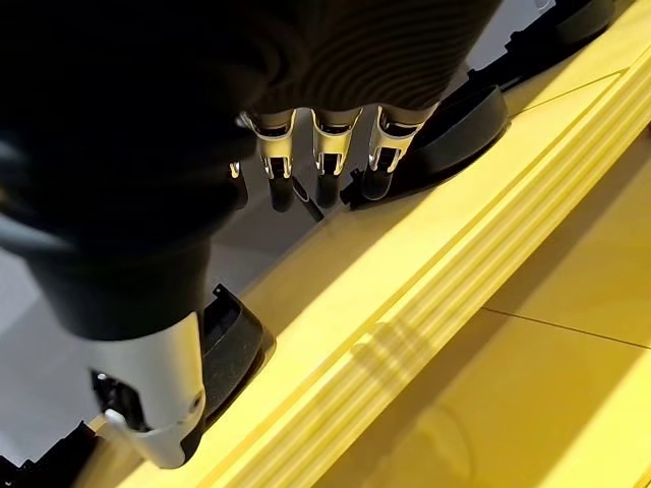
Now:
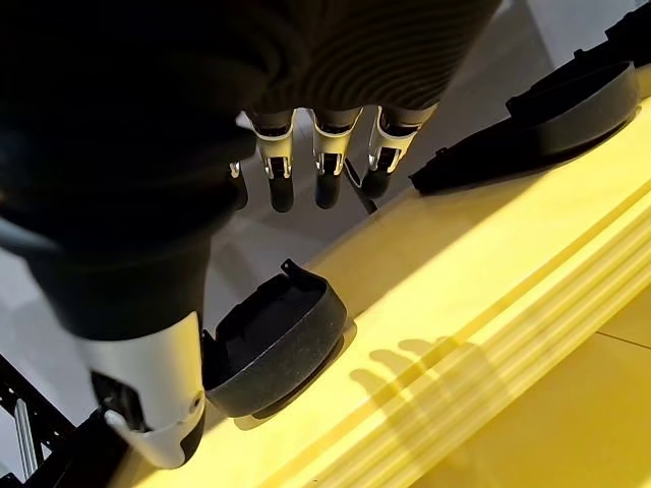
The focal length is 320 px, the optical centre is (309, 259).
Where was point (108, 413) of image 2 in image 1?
on the gripper
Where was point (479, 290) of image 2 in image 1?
[366, 302]
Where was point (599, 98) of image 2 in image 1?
[467, 121]
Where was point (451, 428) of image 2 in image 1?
[341, 428]
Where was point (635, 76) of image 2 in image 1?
[501, 98]
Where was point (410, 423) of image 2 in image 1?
[304, 429]
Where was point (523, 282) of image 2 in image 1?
[395, 293]
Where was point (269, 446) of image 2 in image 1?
[189, 468]
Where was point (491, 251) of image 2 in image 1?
[382, 265]
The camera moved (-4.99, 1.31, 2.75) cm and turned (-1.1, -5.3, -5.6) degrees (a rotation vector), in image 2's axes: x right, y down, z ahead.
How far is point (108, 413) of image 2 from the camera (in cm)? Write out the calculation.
Match in image 1: it moves with the camera, so can't triangulate
Depth ≈ 7.5 cm
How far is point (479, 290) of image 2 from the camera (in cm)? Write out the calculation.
Match in image 1: (366, 302)
Lens distortion: small
Without the rotation = (366, 302) rotated by (1.1, 5.3, 5.6) degrees = (393, 303)
Parallax in x = 393 - 479 = -86 px
Pixels from centre = 393 - 309 = 84 px
Depth = (focal length · move right - pixels from centre · move ahead) / parallax = (320 · (-4.99) - 84 · 2.75) / (-86) = (-1596.8 - 231) / (-86) = -1827.8 / (-86) = 21.3 cm
